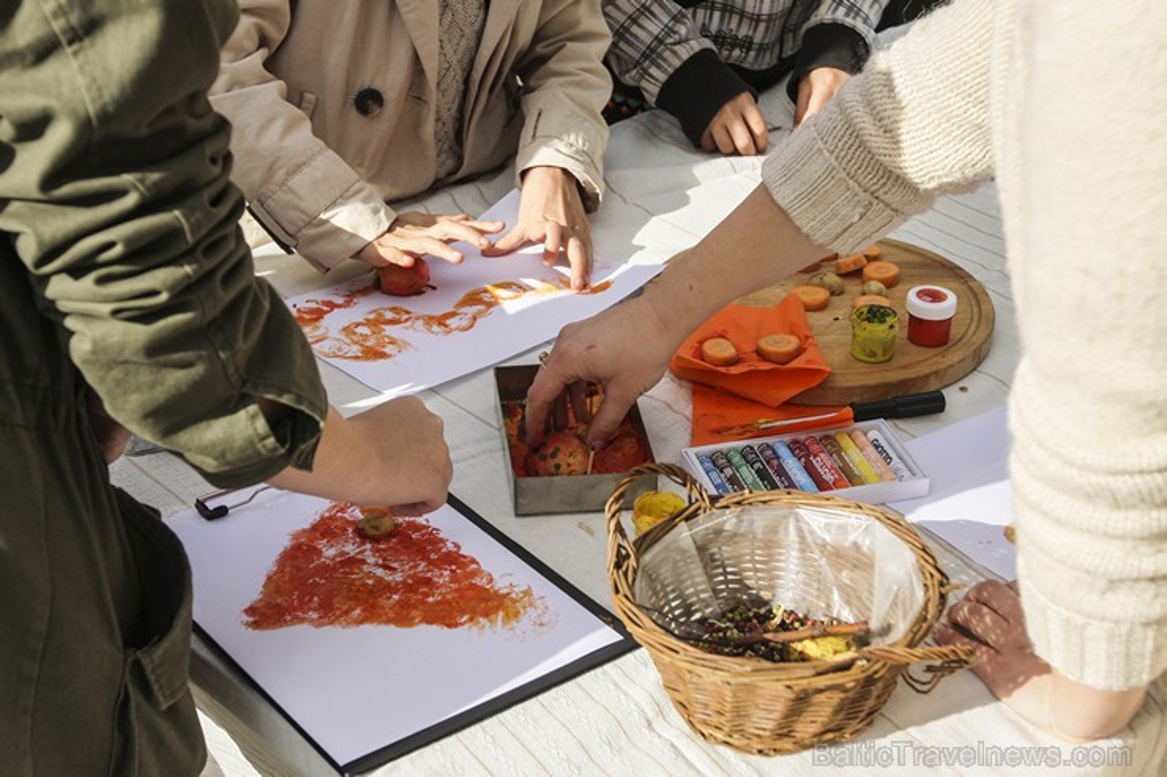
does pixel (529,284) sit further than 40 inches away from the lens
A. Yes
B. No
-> A.
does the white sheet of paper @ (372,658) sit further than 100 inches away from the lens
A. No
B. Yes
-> A.
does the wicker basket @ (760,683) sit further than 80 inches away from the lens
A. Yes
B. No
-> B.
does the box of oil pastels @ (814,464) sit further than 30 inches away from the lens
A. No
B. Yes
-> B.
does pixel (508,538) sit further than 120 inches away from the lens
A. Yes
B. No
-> B.
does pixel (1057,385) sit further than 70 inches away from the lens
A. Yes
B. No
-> B.
